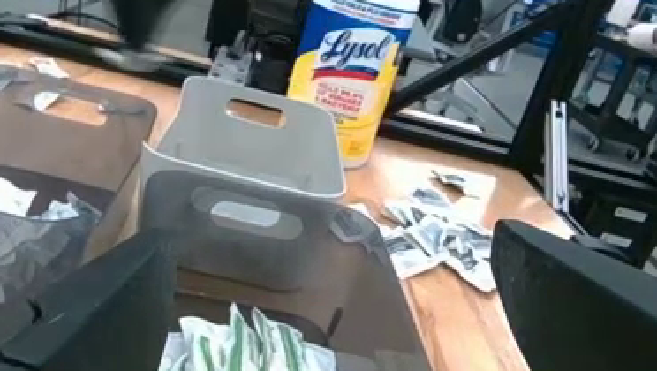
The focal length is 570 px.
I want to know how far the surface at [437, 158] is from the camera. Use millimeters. 756mm
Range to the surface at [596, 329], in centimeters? 8.2cm
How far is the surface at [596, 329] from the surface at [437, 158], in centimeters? 68.4cm
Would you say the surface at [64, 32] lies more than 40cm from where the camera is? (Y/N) Y
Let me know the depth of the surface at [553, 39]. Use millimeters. 787mm
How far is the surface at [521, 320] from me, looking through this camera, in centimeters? 10.0cm
